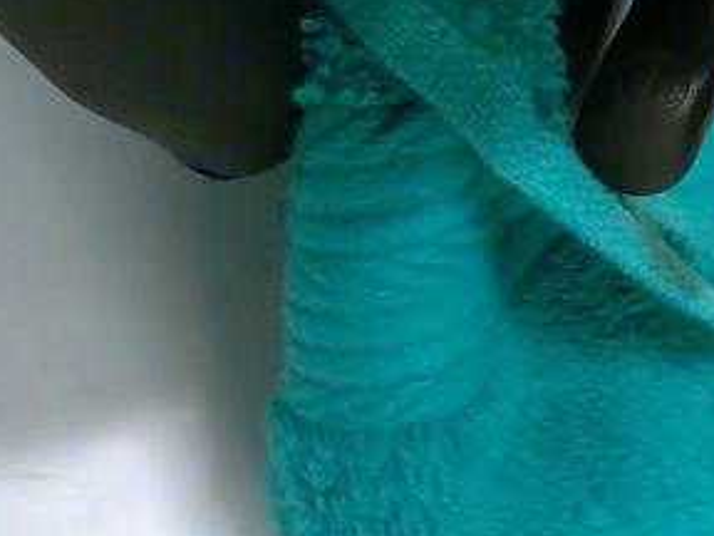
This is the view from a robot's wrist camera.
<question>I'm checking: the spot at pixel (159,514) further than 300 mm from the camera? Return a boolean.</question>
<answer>false</answer>
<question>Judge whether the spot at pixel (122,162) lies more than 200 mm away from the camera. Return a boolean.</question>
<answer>false</answer>
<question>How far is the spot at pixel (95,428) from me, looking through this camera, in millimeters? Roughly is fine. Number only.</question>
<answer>150</answer>
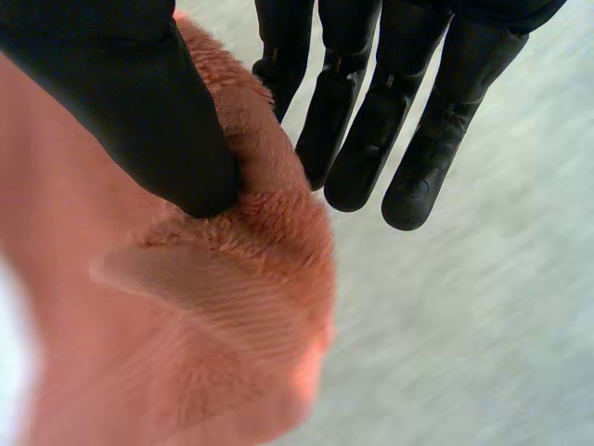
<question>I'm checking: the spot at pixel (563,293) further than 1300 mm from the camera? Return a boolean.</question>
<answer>false</answer>
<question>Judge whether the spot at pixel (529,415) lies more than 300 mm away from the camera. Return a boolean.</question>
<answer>true</answer>
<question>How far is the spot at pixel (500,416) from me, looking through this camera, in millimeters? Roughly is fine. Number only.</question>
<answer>494</answer>
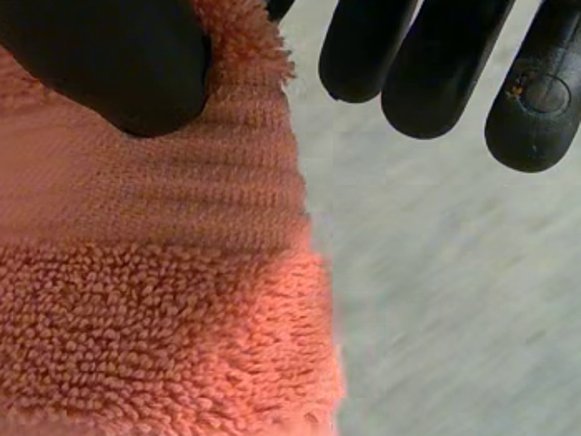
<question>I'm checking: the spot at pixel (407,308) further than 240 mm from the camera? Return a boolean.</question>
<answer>true</answer>
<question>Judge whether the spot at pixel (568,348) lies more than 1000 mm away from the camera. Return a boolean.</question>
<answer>false</answer>
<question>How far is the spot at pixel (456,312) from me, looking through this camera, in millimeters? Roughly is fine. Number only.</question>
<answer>562</answer>
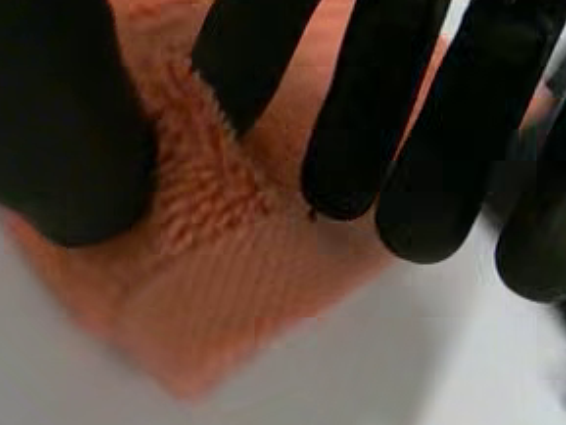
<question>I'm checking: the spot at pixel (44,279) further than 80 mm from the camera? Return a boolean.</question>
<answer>true</answer>
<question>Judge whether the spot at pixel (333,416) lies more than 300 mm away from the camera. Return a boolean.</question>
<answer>false</answer>
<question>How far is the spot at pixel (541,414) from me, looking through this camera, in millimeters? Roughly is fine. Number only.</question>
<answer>177</answer>
